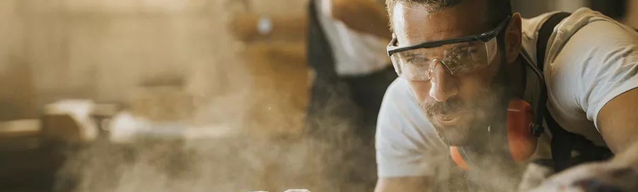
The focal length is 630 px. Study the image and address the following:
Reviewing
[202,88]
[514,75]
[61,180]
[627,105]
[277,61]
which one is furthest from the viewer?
[202,88]

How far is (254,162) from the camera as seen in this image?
2.12 meters

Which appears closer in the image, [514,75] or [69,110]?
[514,75]

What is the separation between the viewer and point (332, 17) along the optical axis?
5.20 ft

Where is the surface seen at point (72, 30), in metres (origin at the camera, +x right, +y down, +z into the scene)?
(-1.98, -0.52, 5.07)

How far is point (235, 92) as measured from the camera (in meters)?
4.21

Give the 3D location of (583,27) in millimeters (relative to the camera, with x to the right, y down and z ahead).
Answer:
(481, -124, 1155)

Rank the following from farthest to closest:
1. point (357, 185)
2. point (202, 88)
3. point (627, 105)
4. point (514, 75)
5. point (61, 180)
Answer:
point (202, 88) → point (61, 180) → point (357, 185) → point (514, 75) → point (627, 105)

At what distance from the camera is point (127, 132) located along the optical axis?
3.26 meters

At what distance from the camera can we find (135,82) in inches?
199

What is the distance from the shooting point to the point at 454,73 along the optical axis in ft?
3.64

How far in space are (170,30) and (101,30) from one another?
0.54 m

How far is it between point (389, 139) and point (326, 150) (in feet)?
1.31

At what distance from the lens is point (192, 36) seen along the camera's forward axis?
5.15 metres

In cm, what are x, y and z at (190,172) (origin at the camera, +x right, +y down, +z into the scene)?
(-48, 29, 238)

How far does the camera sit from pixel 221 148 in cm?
253

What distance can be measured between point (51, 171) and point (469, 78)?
2919mm

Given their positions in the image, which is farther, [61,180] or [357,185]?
[61,180]

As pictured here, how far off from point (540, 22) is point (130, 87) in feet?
14.2

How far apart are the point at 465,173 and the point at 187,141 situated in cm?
193

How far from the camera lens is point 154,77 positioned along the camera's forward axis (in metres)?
5.09

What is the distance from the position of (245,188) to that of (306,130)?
33cm

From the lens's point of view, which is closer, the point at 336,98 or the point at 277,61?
the point at 336,98
